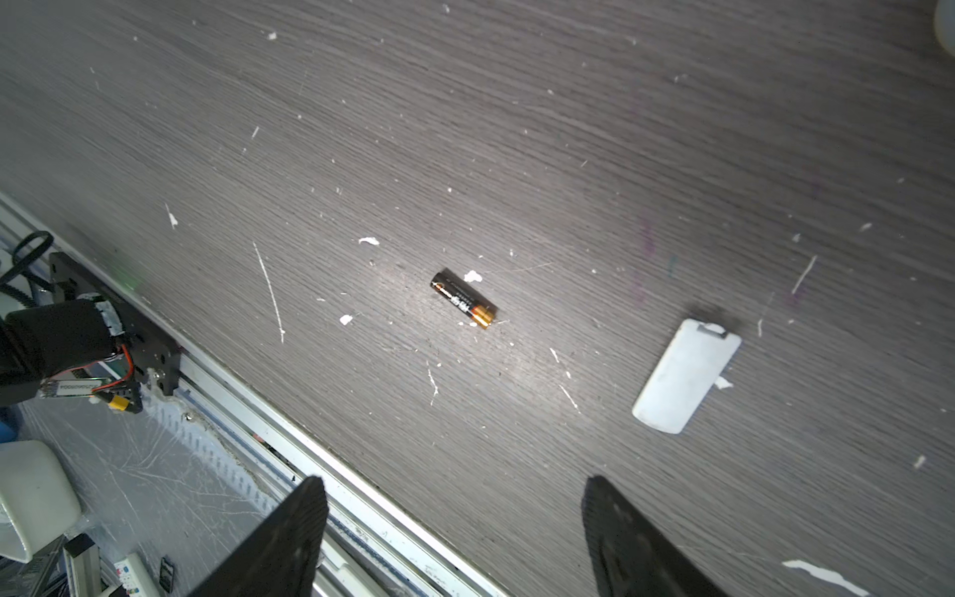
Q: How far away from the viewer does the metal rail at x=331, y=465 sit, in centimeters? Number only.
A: 29
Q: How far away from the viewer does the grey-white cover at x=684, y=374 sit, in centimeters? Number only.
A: 17
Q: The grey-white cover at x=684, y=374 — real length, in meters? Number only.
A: 0.06
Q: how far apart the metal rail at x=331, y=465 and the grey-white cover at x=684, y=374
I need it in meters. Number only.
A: 0.28
